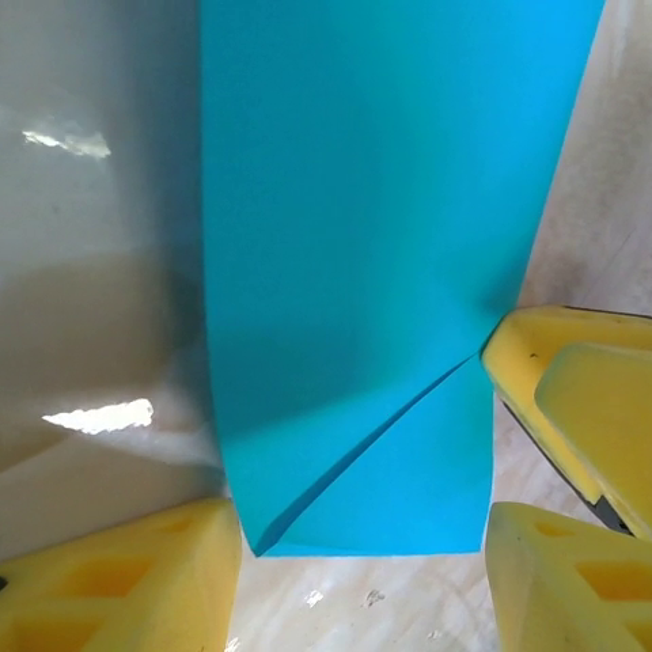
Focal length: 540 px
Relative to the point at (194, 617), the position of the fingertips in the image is higher.
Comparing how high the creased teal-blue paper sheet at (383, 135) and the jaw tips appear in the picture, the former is higher.
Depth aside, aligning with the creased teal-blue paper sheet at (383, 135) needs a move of 3 millimeters right and 63 millimeters up.
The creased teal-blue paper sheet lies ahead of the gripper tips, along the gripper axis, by 20 millimeters.
